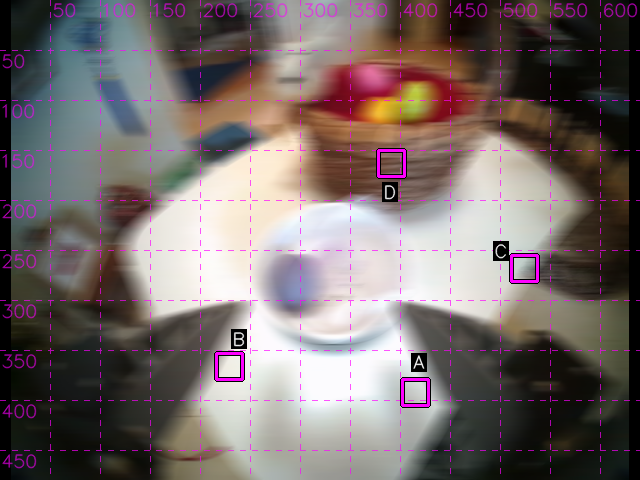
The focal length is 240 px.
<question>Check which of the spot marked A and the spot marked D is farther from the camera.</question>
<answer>the spot marked D</answer>
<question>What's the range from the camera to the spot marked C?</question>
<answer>approx. 9.5in</answer>
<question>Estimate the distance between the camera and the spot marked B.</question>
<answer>approx. 8.3in</answer>
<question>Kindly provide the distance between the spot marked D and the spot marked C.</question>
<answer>approx. 7.8in</answer>
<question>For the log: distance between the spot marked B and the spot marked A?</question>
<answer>approx. 6.7in</answer>
